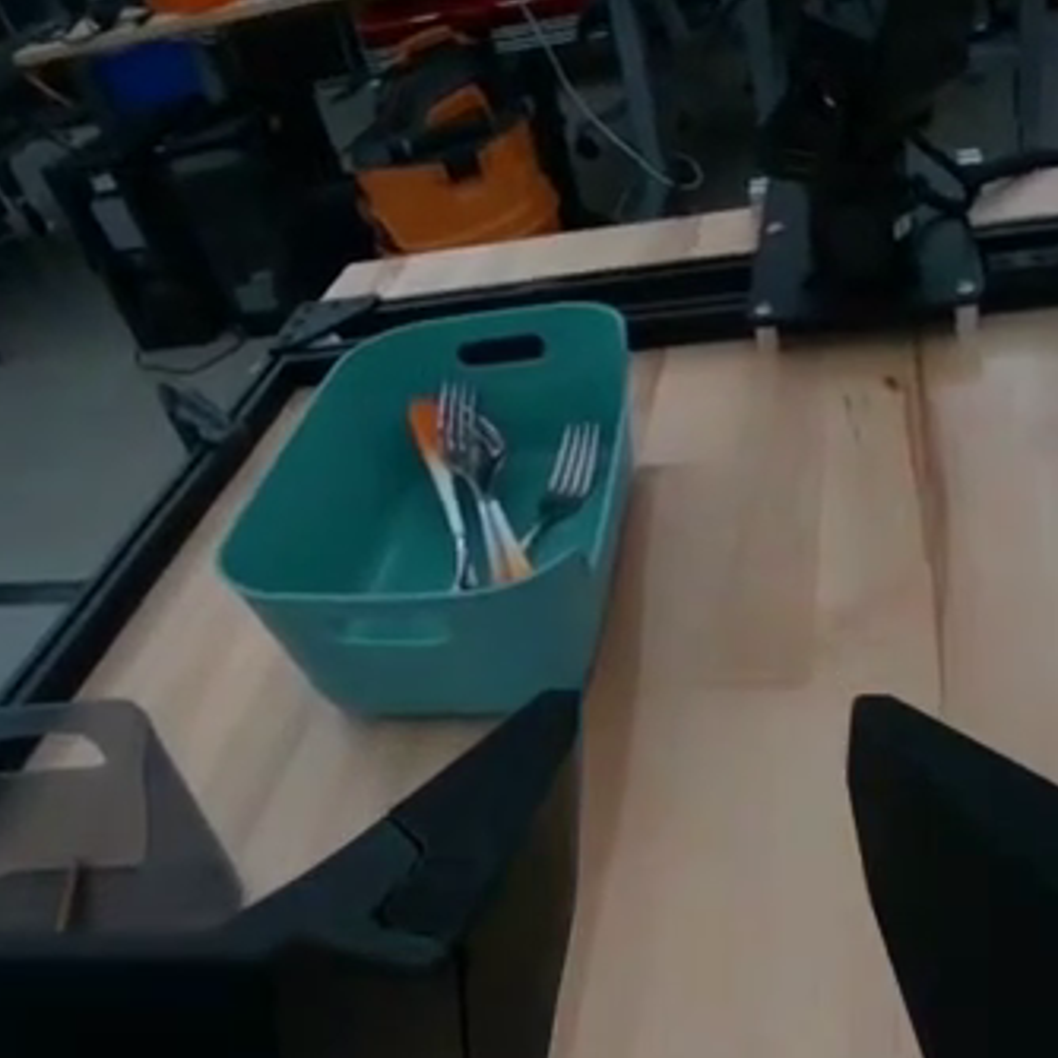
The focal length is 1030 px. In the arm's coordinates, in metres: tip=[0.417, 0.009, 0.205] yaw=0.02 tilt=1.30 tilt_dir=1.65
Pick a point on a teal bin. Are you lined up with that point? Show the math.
Teal bin: pixel (403, 644)
Spot straight below the gripper: below the image
Offset right in the image ≈ -0.125 m
Offset up in the image ≈ 0.208 m
Image right, in the arm's axes = (cos(yaw), sin(yaw)) = (cos(0.02), sin(0.02)) = (1.000, 0.020)
Image up, in the arm's axes = (-sin(yaw), cos(yaw)) = (-0.020, 1.000)
Move = offset right × image right + offset up × image up = -0.125 × (1.000, 0.020) + 0.208 × (-0.020, 1.000) = (-0.129, 0.205) m
Goal = tip + move = (0.417, 0.009) + (-0.129, 0.205) = (0.288, 0.214) m
Distance to move = √((-0.129)² + 0.205²) = 0.242 m
Lined up (within 0.02 m)? 0.242 ≥ 0.02, so no
